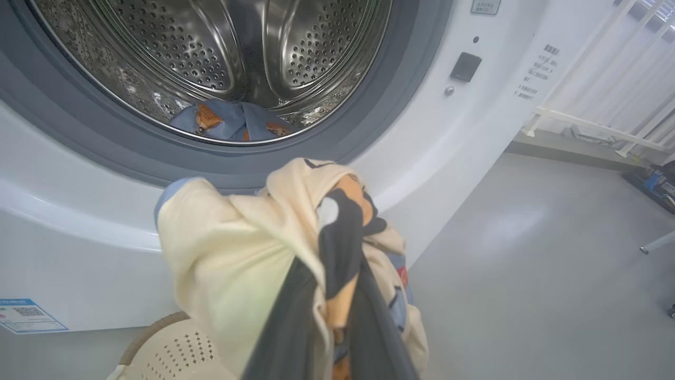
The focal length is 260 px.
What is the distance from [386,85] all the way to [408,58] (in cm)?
2.7

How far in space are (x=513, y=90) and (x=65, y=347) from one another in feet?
2.094

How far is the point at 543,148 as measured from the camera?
1248mm

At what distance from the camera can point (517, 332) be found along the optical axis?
0.531 m

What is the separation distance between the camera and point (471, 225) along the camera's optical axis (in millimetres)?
772

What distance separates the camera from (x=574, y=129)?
4.339ft

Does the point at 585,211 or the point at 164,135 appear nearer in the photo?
the point at 164,135

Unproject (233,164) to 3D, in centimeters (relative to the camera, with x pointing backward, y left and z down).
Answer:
(-25.7, 10.4, -1.9)

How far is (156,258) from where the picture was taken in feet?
0.883

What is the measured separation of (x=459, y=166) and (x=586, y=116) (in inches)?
61.19

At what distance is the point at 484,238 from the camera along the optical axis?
74.2cm

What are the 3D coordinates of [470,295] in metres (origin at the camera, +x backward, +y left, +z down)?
(-0.574, -0.300, 0.254)

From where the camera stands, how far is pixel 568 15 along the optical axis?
179mm

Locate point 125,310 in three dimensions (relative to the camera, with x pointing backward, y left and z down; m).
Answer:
(-0.332, 0.285, 0.171)

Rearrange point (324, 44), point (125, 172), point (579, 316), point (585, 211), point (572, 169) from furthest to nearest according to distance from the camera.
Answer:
point (572, 169), point (585, 211), point (579, 316), point (324, 44), point (125, 172)

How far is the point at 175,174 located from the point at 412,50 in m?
0.226

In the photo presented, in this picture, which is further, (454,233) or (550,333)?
(454,233)

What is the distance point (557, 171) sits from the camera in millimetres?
1234

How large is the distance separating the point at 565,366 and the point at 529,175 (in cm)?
85.4

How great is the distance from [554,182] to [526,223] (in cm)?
46.6

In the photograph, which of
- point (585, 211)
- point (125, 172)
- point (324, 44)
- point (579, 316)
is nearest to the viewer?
point (125, 172)

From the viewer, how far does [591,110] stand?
123.7 cm

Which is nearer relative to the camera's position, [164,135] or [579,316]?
[164,135]
